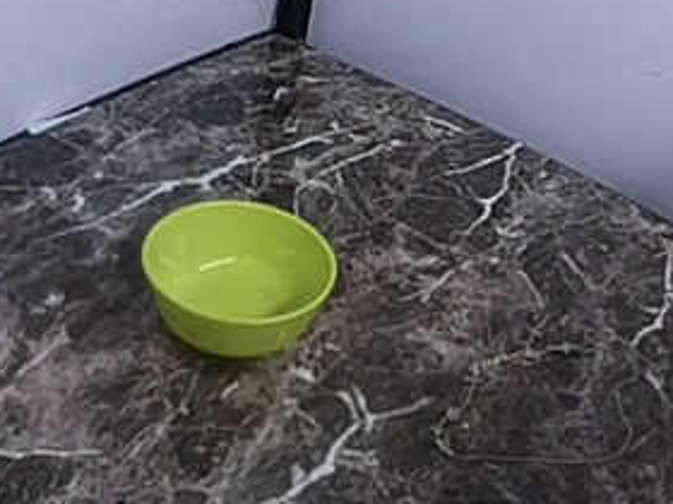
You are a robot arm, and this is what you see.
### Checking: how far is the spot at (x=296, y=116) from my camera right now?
29.0 inches

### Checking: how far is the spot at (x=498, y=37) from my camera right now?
32.5 inches

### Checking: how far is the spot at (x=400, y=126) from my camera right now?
29.7 inches

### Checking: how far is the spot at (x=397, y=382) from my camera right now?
19.4 inches

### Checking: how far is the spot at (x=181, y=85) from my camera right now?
29.5 inches

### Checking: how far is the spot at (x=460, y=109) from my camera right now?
35.0 inches

